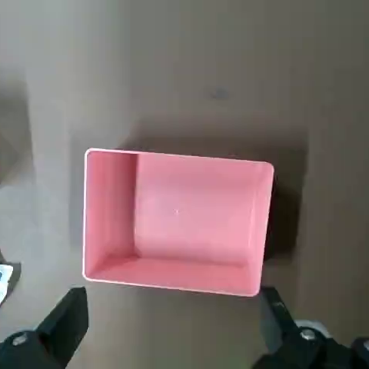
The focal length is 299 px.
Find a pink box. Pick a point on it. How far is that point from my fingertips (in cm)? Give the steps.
Where the fingertips would meet: at (176, 290), depth: about 15.6 cm
Pink box: at (175, 221), depth: about 61.5 cm
Forward = object depth - fingertip depth = 61.5 - 15.6 = 45.9 cm
Right of the fingertips: about -2.6 cm
Down from the fingertips: about 2.0 cm
Straight-line distance = sqrt(forward^2 + right^2 + down^2) = sqrt(45.9^2 + (-2.6)^2 + 2.0^2) = 46.0 cm
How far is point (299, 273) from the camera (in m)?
0.62
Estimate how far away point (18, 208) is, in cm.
63.6
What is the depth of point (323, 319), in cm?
63.4
